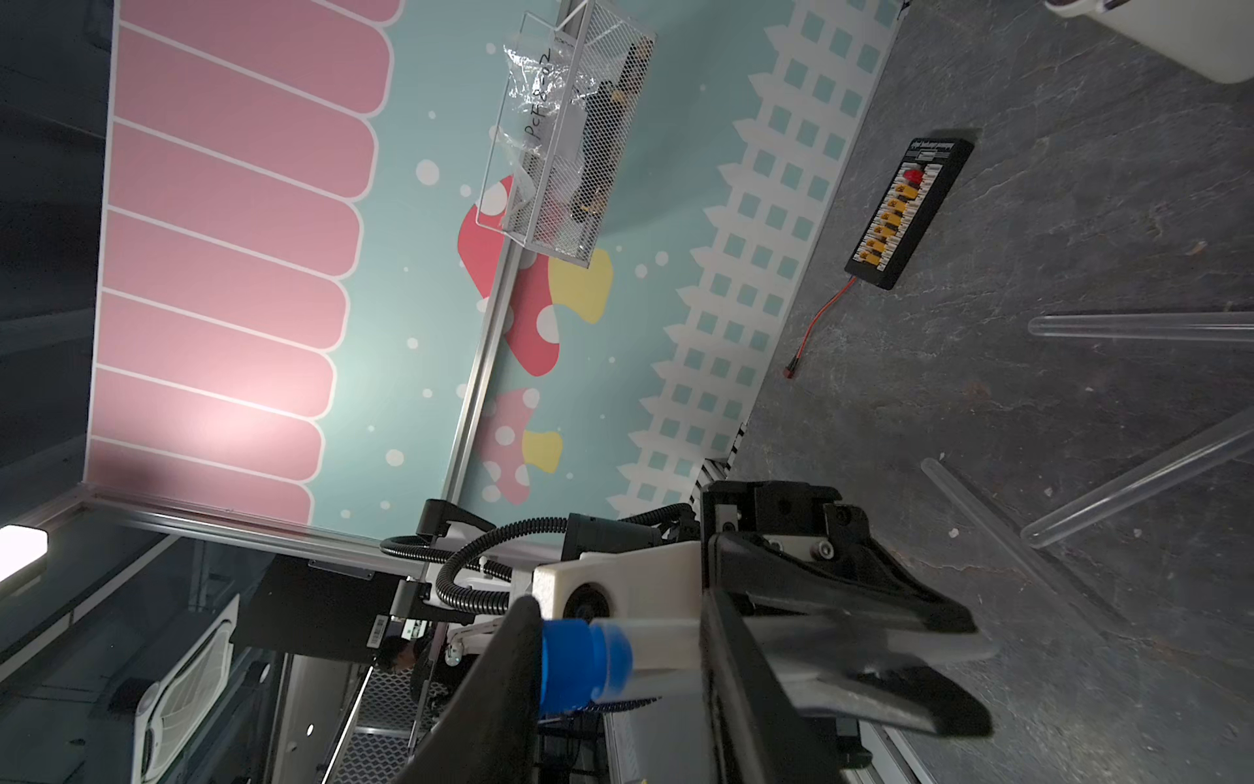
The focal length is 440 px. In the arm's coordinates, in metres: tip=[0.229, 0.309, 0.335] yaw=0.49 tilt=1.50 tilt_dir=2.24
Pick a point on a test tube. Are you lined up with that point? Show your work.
Test tube: at (1134, 483)
Spot straight below the gripper: right of the picture
Gap right in the picture ≈ 0.008 m (measured in the arm's xy plane; from this camera angle, the point appears left of the landing spot)
Gap up in the picture ≈ 0.130 m
Picture right, in the arm's axes = (cos(yaw), sin(yaw)) = (cos(0.49), sin(0.49)) = (0.882, 0.471)
Picture up, in the arm's axes = (-sin(yaw), cos(yaw)) = (-0.471, 0.882)
Move = gap right * picture right + gap up * picture up = 0.008 * (0.882, 0.471) + 0.130 * (-0.471, 0.882) = (-0.054, 0.118) m
New position = tip + move = (0.229, 0.309) + (-0.054, 0.118) = (0.175, 0.427) m
Length of the move = sqrt((-0.054)^2 + 0.118^2) = 0.130 m
Lined up (within 0.02 m)? 0.130 >= 0.02, so no
